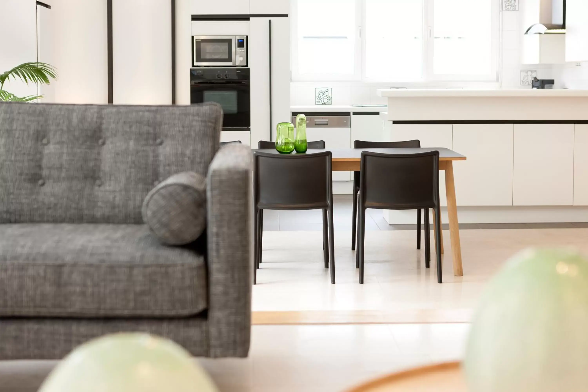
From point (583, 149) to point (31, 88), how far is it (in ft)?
14.3

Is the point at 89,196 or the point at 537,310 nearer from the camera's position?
the point at 537,310

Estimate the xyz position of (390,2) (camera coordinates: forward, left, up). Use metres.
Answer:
(7.73, -1.10, 2.21)

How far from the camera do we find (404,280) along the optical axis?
3.68 metres

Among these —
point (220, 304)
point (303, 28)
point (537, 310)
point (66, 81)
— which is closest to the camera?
point (537, 310)

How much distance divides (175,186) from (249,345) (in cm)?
52

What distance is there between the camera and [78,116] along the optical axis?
8.18 ft

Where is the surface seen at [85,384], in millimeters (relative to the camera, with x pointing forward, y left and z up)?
(609, 188, -170)

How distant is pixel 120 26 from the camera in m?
6.60

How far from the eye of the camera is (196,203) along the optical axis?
2.02 metres

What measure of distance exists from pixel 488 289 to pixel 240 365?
152 cm

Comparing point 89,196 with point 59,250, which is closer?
point 59,250

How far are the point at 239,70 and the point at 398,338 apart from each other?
467 centimetres

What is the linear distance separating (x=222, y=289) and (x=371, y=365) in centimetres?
59

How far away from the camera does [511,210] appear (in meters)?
5.54

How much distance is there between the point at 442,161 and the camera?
389 centimetres

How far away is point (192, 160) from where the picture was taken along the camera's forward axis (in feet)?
7.95

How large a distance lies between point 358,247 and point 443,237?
49.6 inches

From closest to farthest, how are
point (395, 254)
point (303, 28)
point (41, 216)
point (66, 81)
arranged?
point (41, 216) < point (395, 254) < point (66, 81) < point (303, 28)

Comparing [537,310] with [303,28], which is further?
[303,28]

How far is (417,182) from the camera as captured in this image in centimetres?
366

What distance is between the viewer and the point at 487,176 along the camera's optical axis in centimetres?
542

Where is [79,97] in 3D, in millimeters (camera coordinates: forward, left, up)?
(6523, 2070, 953)
